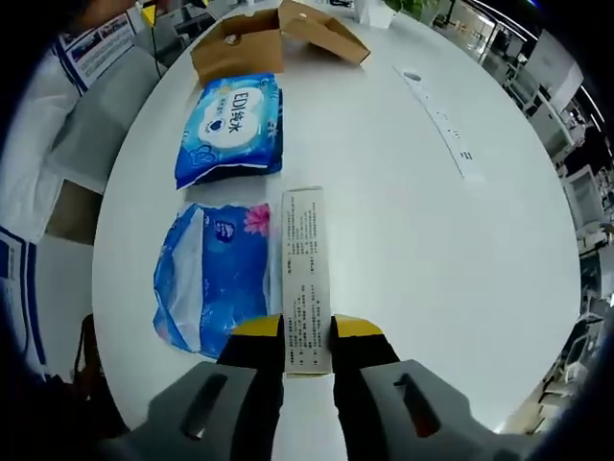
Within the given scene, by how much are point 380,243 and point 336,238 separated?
0.04 m

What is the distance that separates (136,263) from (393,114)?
15.83 inches

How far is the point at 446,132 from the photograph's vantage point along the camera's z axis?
0.770 ft

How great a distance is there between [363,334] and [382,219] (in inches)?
5.25

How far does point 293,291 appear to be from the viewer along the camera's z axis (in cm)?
11.0

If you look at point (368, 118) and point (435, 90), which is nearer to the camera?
point (368, 118)

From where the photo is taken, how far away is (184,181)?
16.7 centimetres

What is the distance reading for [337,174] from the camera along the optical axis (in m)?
0.21

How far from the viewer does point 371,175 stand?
0.21 m

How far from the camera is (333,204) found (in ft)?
0.65

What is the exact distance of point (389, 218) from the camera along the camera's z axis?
0.19 meters

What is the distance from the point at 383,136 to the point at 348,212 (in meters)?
0.12

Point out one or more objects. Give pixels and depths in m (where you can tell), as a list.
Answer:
- open brown cardboard shoe box (259, 38)
- long white carton (307, 259): 0.116 m
- blue-and-white soft wipes pack (230, 125): 0.189 m

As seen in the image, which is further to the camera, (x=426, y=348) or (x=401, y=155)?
(x=401, y=155)

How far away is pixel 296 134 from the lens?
0.751 feet

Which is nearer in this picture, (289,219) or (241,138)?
(289,219)

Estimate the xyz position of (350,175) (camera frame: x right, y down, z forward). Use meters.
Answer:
(0.045, -0.055, 0.209)

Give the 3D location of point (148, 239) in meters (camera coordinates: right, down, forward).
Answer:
(-0.197, 0.016, 0.192)
